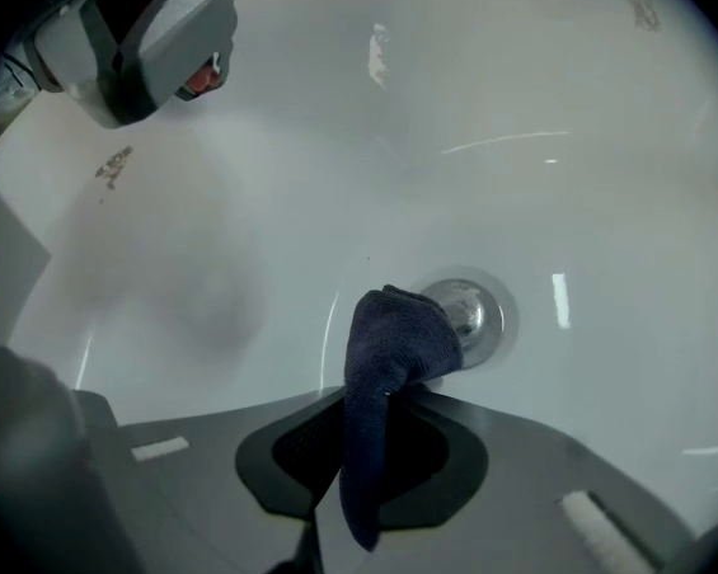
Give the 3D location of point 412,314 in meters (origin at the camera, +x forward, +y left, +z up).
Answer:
(0.096, -0.028, -0.014)

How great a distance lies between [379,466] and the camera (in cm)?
7.7

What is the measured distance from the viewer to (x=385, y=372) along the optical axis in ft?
0.279

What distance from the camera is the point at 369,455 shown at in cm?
7.7

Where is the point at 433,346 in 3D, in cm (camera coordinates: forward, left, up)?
(9.2, -3.9, -3.1)

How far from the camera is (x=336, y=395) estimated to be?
8.8cm

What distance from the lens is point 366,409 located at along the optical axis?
3.21 inches

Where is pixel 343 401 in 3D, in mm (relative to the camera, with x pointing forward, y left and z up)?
(88, 8, -58)

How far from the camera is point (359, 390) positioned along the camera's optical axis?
86mm

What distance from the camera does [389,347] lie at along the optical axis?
90mm

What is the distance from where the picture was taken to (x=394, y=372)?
0.085 metres

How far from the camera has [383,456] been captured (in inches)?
3.01
